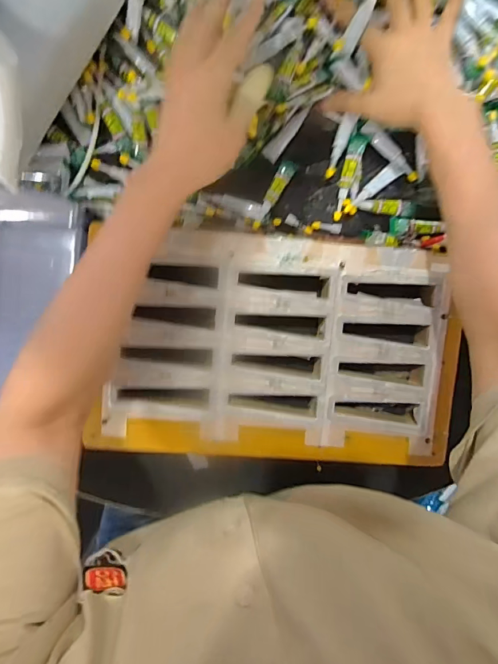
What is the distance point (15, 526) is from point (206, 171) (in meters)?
0.255

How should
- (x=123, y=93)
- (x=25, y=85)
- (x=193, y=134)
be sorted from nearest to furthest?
(x=193, y=134), (x=25, y=85), (x=123, y=93)

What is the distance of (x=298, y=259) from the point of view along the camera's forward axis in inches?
15.52

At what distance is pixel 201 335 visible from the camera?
1.307 ft

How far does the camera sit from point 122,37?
0.377 metres

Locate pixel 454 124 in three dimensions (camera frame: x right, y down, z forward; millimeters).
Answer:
(169, -171, 328)

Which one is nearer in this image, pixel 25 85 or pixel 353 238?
pixel 25 85

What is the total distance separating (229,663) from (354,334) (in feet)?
0.975

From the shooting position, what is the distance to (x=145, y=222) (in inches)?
11.12

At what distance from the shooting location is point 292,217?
1.384 feet

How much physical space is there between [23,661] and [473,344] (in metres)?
0.352

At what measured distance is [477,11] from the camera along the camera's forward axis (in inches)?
15.04

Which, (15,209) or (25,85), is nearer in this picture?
(25,85)

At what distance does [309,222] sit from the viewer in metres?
0.424

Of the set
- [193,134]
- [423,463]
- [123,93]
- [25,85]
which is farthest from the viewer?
[423,463]

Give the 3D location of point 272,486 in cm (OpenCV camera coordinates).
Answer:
(2.7, 17.5, 45.1)

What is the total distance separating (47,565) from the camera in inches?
8.75

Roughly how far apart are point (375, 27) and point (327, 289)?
0.245 metres

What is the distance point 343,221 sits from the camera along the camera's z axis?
0.428 meters

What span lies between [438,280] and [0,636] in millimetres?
424

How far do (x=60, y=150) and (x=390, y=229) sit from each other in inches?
13.63

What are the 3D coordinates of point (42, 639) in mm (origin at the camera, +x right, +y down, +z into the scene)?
(-102, 151, 196)

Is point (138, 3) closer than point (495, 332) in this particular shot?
No
